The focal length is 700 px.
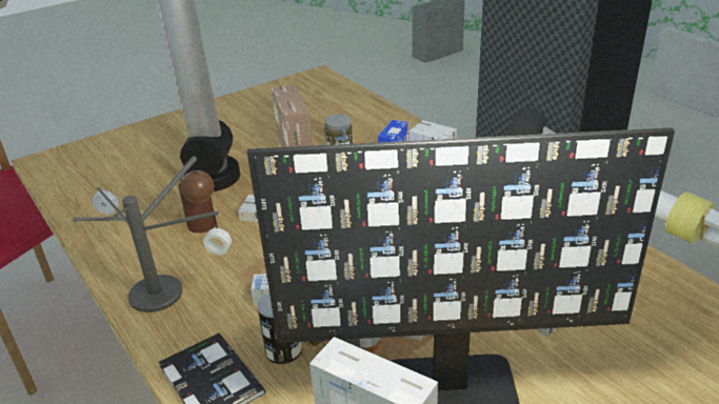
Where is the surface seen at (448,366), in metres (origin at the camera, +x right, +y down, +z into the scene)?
(0.146, 0.270, 1.141)

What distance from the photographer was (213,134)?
67.09 inches

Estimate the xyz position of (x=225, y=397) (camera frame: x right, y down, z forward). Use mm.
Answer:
(-225, 330, 1184)

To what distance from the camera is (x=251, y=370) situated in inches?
49.05

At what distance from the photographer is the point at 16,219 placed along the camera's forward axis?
2.015m

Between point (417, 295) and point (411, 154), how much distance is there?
0.790 feet

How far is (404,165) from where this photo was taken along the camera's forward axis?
0.918 m

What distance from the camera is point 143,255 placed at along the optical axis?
4.455 ft

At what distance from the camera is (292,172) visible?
92.0cm

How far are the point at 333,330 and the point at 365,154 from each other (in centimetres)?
31.4

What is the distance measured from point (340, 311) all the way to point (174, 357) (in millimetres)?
389

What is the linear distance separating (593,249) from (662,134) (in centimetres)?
19.4

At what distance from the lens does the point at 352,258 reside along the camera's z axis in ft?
3.282

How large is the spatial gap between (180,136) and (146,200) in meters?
0.329

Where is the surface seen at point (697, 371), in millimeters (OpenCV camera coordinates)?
(582, 293, 1191)

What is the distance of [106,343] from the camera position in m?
2.233

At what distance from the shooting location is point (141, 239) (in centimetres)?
133.9
